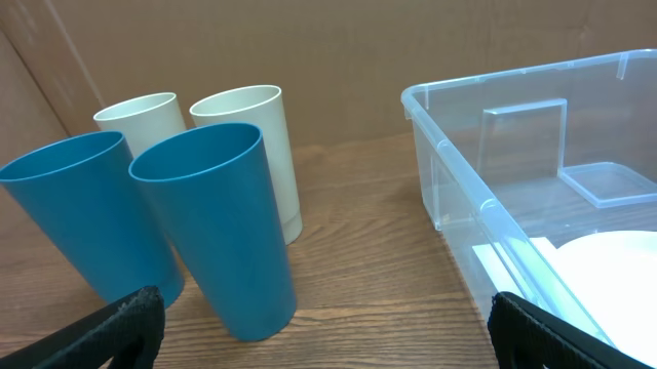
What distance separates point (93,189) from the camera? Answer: roughly 25.0 centimetres
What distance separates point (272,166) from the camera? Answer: roughly 32.9 centimetres
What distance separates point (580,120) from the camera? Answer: roughly 39.0 centimetres
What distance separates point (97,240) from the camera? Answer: roughly 26.6 centimetres
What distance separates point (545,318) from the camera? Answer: roughly 7.6 centimetres
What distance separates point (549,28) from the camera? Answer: roughly 51.7 centimetres
